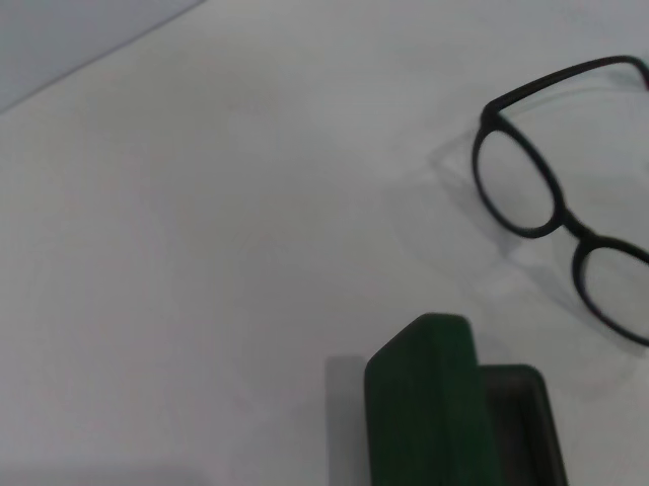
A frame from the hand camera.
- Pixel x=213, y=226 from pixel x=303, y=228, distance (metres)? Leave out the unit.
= 0.043
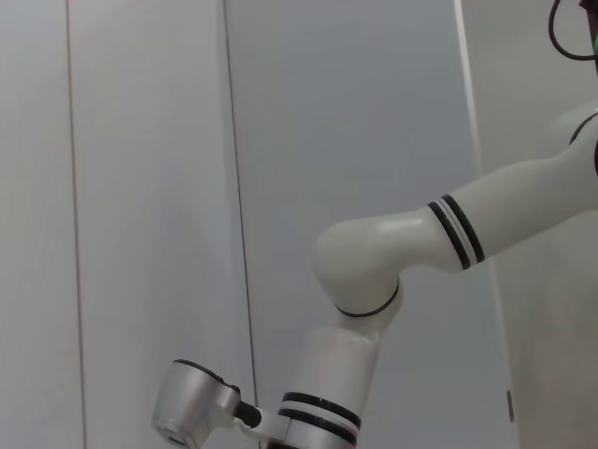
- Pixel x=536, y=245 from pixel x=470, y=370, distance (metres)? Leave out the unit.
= 1.010
